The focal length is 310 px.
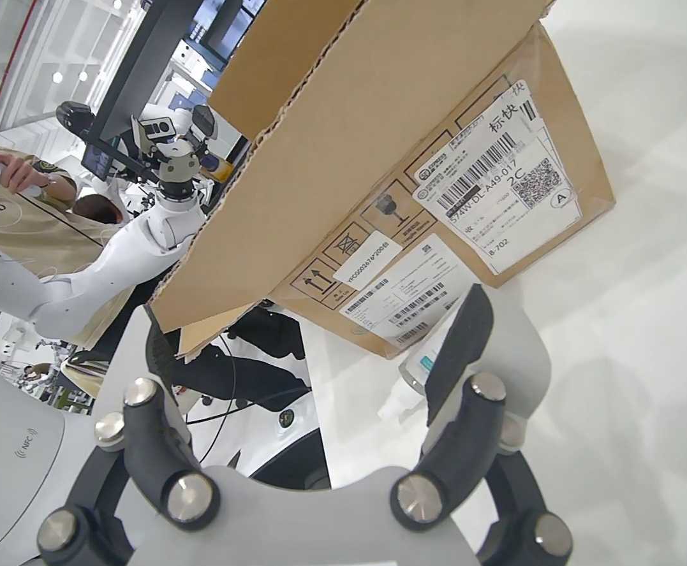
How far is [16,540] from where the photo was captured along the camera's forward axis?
28.5 cm

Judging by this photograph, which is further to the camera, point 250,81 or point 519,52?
point 250,81

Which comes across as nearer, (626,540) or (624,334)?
(626,540)

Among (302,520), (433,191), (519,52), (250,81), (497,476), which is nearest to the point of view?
(302,520)

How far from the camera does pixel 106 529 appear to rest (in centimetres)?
6.3

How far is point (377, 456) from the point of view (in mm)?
290

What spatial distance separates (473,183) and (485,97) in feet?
0.17

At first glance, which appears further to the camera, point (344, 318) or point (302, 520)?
point (344, 318)

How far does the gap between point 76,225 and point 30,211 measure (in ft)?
0.36

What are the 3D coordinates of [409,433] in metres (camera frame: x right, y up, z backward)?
(0.056, -0.136, -0.278)

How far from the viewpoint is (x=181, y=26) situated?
77.1 centimetres

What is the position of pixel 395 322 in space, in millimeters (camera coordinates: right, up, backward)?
(45, -40, -286)

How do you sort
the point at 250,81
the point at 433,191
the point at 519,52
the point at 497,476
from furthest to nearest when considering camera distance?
the point at 250,81 → the point at 433,191 → the point at 519,52 → the point at 497,476

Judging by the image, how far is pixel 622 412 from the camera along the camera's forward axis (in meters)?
0.18

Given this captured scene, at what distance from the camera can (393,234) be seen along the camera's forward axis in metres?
0.21

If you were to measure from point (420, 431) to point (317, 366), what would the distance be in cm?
17.2

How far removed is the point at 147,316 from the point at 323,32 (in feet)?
1.59

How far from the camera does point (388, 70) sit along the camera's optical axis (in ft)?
0.39

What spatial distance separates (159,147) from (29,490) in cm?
48.9

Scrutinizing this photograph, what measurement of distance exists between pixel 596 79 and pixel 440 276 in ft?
0.87

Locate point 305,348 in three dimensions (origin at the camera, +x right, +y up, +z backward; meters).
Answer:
(-0.058, -0.101, -0.448)

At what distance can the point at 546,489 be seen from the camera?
0.20 meters

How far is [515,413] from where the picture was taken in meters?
0.08
